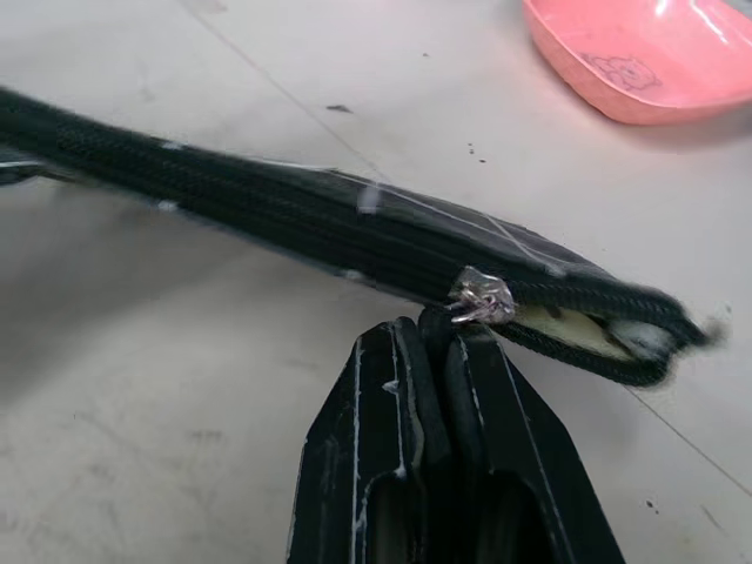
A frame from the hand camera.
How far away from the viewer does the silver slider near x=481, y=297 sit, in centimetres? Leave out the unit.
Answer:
8.4
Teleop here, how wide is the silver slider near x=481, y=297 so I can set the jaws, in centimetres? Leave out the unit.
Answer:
1.1
